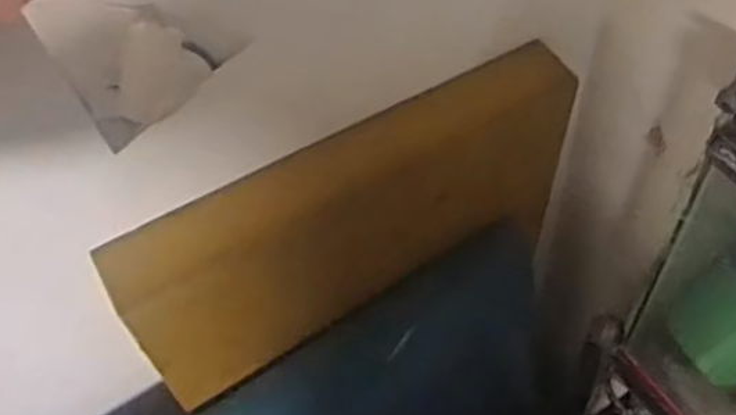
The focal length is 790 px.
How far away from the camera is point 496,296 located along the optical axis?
109.1 cm

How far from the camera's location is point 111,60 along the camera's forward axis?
0.495 meters

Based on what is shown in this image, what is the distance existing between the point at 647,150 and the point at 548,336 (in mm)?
499

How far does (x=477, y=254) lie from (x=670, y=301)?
256 millimetres

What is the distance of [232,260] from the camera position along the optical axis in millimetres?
746

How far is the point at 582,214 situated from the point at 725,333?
0.368 metres

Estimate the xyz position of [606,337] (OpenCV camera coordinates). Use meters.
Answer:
(0.340, 0.186, 1.110)

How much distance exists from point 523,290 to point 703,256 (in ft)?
0.956

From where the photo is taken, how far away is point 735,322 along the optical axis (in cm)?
91.3

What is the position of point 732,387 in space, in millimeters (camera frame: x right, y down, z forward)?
(443, 219, 937)

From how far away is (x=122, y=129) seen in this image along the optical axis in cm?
49.9

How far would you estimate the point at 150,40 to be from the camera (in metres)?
0.488

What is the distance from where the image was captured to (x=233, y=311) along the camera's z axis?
814 millimetres

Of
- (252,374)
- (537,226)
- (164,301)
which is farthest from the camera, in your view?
(537,226)

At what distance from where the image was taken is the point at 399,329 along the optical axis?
3.235 feet

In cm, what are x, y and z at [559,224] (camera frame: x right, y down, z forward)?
(32.6, 2.9, 132.5)

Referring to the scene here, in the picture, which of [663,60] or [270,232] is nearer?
[270,232]

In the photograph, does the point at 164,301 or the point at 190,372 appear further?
the point at 190,372

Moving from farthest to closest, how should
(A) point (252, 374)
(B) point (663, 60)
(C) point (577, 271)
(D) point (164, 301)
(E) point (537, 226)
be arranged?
(C) point (577, 271)
(E) point (537, 226)
(A) point (252, 374)
(B) point (663, 60)
(D) point (164, 301)

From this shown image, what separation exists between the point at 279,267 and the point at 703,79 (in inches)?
19.10

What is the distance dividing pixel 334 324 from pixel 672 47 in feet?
1.641

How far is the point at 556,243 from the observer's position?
1.346m

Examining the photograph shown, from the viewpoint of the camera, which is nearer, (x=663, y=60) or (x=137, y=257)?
(x=137, y=257)
